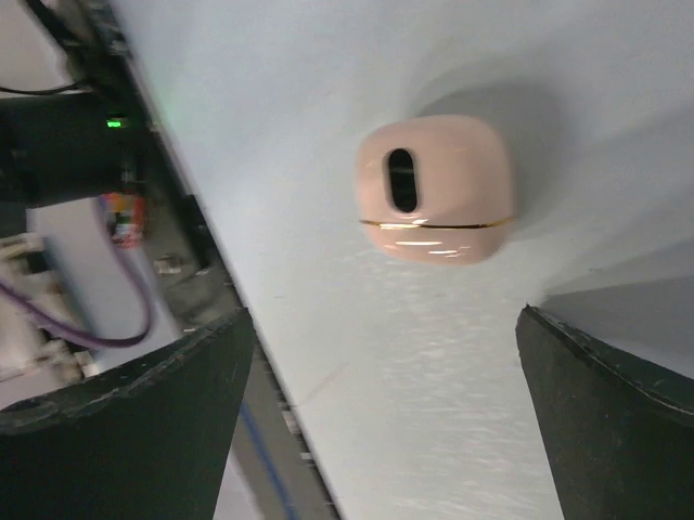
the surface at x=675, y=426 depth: 64 millimeters
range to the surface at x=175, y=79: 263 millimeters
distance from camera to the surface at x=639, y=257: 115 millimeters
